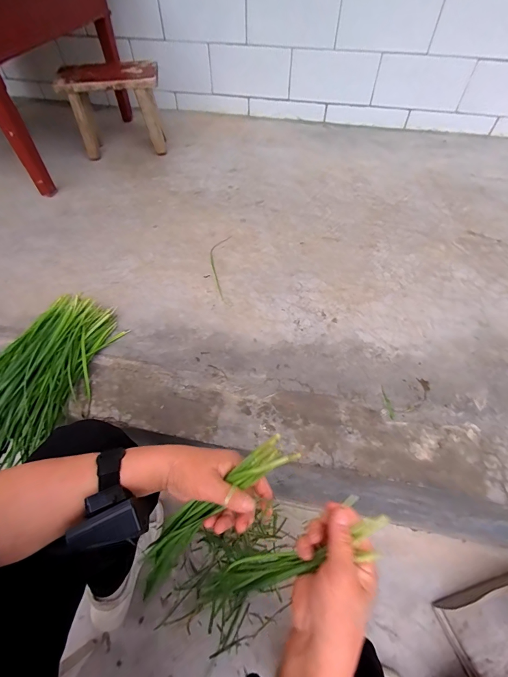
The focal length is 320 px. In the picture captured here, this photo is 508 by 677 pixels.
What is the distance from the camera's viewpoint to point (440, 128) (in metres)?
1.18

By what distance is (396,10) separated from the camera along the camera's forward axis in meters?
0.97

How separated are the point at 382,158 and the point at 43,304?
1.07m

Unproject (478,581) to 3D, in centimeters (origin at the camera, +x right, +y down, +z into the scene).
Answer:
(46.4, 50.2, 66.7)

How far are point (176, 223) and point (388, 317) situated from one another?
562 millimetres

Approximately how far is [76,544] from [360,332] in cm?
53.4

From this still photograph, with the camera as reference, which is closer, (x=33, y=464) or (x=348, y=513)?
(x=348, y=513)

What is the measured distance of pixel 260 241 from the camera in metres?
0.79

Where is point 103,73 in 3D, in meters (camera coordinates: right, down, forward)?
(-0.427, -0.754, 0.918)

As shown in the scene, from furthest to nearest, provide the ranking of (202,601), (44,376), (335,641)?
(202,601), (44,376), (335,641)

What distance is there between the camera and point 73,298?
24.08 inches

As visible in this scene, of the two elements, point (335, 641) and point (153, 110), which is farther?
point (153, 110)

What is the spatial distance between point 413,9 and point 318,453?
4.271 feet

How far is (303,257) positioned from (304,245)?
4.9 centimetres

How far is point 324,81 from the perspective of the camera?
1.13m

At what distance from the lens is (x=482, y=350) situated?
599mm

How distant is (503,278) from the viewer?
2.343 ft

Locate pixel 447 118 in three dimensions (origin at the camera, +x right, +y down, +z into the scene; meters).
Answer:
(0.689, -0.783, 1.150)

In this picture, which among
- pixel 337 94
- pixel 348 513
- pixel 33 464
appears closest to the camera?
pixel 348 513

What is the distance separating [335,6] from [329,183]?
0.57 m

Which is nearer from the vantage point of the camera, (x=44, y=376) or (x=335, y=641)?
(x=335, y=641)

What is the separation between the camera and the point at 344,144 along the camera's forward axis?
1124 mm

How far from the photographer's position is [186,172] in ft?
3.26
